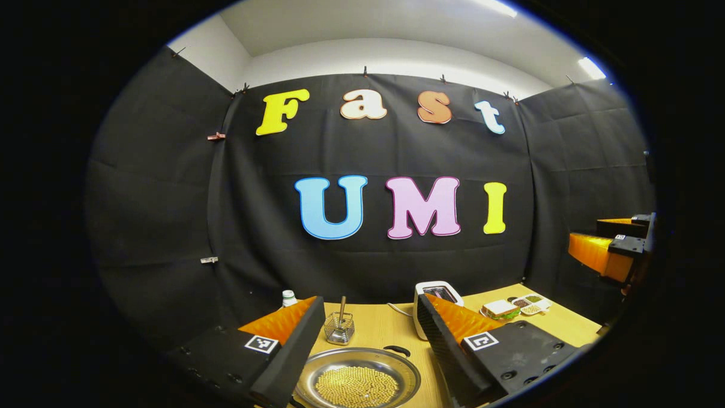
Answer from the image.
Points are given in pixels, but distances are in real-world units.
The estimated distance from the spot at (x=425, y=157) to the spot at (x=389, y=302) is 83.0 cm.
Along the camera's viewing axis, the spot at (x=382, y=65) is 94.8 cm out.
The photo places the spot at (x=439, y=280) at a depth of 83.1 cm.
Between the spot at (x=439, y=280) and the spot at (x=382, y=65), the distance is 148.6 cm.
The z-distance from the camera to the spot at (x=389, y=302) is 82.8 cm.
As the crow flies, the spot at (x=396, y=134) to the spot at (x=487, y=191) is 58.3 cm.
